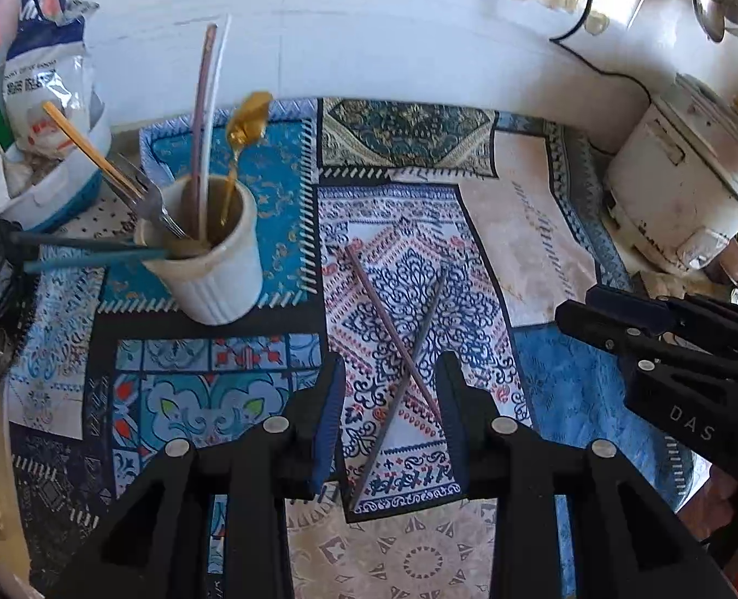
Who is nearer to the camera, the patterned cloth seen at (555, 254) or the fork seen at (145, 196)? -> The fork.
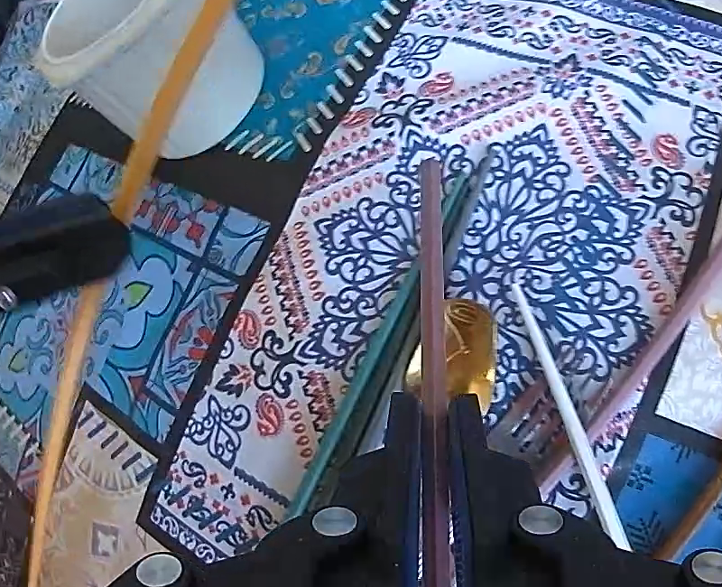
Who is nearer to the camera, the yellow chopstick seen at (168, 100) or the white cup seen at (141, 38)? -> The yellow chopstick.
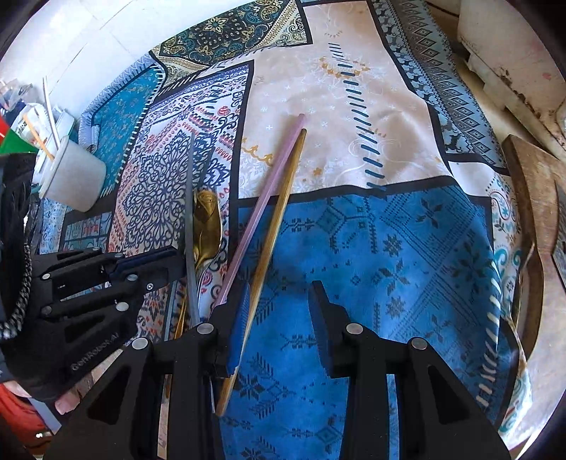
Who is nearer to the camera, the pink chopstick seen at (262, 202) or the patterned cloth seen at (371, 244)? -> The patterned cloth.
